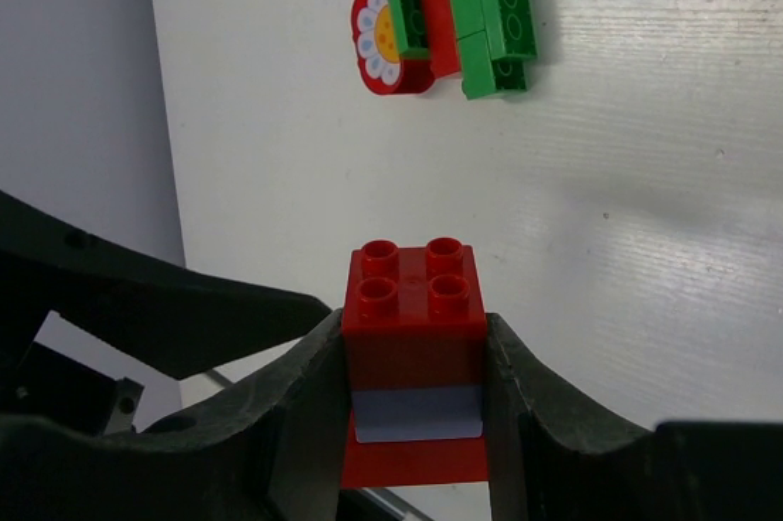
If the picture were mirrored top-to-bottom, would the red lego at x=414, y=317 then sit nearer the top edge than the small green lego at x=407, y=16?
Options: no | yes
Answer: yes
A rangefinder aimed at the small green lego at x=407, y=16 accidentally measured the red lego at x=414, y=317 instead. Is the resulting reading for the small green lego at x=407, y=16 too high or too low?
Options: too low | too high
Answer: too low
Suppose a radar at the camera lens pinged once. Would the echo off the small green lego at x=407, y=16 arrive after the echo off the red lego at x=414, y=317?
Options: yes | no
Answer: yes
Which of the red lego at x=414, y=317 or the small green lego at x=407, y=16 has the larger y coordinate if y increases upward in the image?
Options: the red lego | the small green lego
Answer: the small green lego
